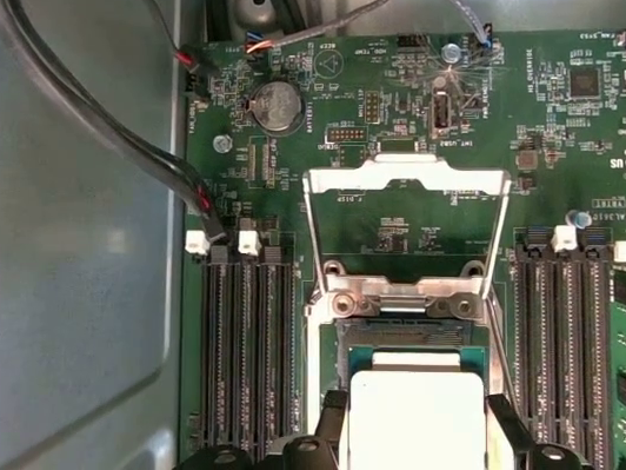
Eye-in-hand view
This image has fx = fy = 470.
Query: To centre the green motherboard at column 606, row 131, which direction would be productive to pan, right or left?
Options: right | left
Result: right
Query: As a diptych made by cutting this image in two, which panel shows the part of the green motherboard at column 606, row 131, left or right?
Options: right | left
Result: right
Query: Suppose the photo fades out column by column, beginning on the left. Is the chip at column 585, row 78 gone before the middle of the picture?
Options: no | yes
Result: no
